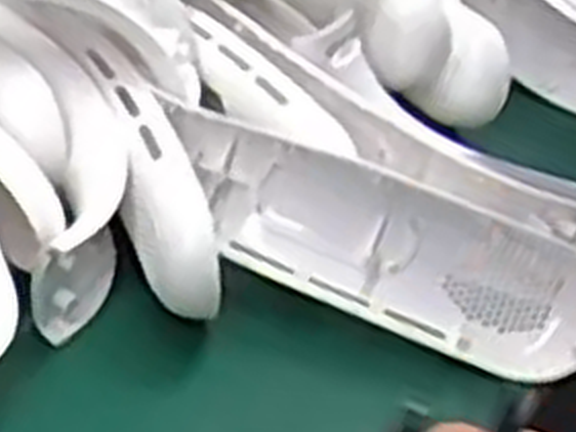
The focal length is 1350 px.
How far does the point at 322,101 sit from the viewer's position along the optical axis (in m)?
0.514

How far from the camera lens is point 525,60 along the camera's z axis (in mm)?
668

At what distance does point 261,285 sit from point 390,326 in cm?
4.7

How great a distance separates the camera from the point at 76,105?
0.495 meters

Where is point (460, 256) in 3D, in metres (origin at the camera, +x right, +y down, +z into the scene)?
(0.061, 0.014, 0.495)

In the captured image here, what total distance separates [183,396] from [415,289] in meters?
0.095

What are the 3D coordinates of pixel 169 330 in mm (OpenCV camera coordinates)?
(-42, 40, 471)

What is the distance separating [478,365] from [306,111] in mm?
113

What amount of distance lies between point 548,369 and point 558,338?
1.1 centimetres

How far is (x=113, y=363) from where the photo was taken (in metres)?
0.458

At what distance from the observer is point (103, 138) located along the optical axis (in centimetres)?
48.9

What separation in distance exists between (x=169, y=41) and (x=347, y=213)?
0.105m

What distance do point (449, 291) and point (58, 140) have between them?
0.497 ft

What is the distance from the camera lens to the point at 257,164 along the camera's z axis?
489 mm

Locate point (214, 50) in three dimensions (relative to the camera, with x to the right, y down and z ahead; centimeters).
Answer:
(-3.0, -6.8, 54.6)

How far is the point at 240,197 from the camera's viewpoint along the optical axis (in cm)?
49.5

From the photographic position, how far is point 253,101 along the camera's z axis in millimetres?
526

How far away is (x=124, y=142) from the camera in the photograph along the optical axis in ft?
1.592
